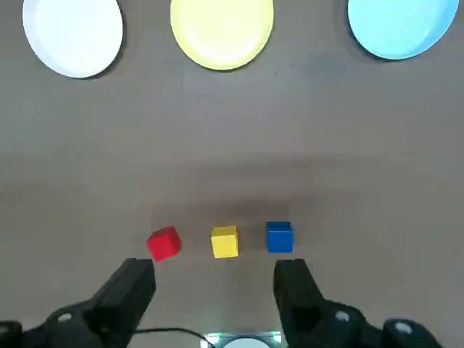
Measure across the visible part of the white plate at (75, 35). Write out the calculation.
Physical size: about 17.7 cm
Edge pixels: (27, 39), (121, 39)
Apparent size = 121 - 27 = 94 px
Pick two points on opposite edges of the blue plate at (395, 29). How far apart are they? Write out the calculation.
Physical size: about 16.3 cm
Edge pixels: (351, 29), (446, 29)
Apparent size = 446 - 351 = 95 px
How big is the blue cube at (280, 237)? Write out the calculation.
Physical size: about 6.3 cm
Edge pixels: (280, 221), (280, 252)
Apparent size = 252 - 221 = 31 px
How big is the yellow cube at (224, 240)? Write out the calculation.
Physical size: about 6.2 cm
Edge pixels: (223, 227), (226, 257)
Apparent size = sqrt((226 - 223)^2 + (257 - 227)^2) = 30 px
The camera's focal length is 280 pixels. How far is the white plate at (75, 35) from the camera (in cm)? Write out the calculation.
Distance = focal length * physical size / apparent size = 280 * 17.7 / 94 = 52.7 cm
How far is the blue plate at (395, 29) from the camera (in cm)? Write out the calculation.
Distance = focal length * physical size / apparent size = 280 * 16.3 / 95 = 48.0 cm
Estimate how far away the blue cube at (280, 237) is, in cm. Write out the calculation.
Distance = focal length * physical size / apparent size = 280 * 6.3 / 31 = 56.9 cm
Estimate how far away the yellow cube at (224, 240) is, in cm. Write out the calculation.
Distance = focal length * physical size / apparent size = 280 * 6.2 / 30 = 57.9 cm
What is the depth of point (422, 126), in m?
0.544
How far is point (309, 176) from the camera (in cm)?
57.6
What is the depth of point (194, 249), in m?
0.625
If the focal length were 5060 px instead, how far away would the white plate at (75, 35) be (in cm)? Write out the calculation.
Distance = focal length * physical size / apparent size = 5060 * 17.7 / 94 = 952.8 cm
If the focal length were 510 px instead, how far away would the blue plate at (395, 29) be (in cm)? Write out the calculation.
Distance = focal length * physical size / apparent size = 510 * 16.3 / 95 = 87.5 cm
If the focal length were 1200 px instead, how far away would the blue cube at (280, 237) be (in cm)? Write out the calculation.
Distance = focal length * physical size / apparent size = 1200 * 6.3 / 31 = 243.9 cm
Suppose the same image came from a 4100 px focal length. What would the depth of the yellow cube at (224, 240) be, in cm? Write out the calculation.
Distance = focal length * physical size / apparent size = 4100 * 6.2 / 30 = 847.3 cm
